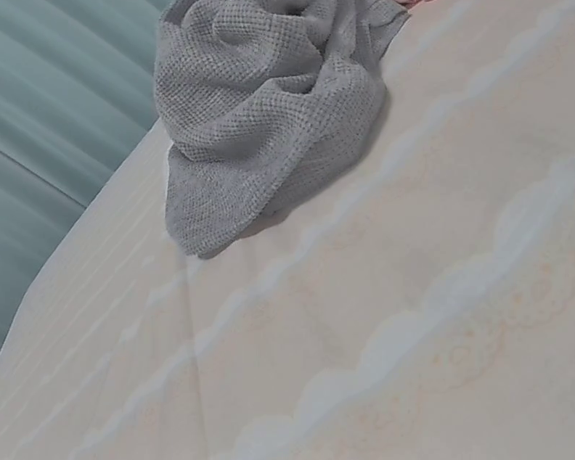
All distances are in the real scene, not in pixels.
The direct distance between the spot at x=349, y=96 and the spot at x=160, y=337 works out to 17.4 cm.
The estimated depth of the spot at x=234, y=140 from the camera is 20.4 cm.
How much farther the spot at x=425, y=59 is than the spot at x=495, y=278 from the camera: 11.2 cm.
Looking at the spot at x=406, y=308 and the spot at x=92, y=376, the camera sits closer to the spot at x=406, y=308.
The spot at x=160, y=337 lies at roughly 21.9 cm from the camera.
The spot at x=349, y=96 is at a depth of 19.1 cm.
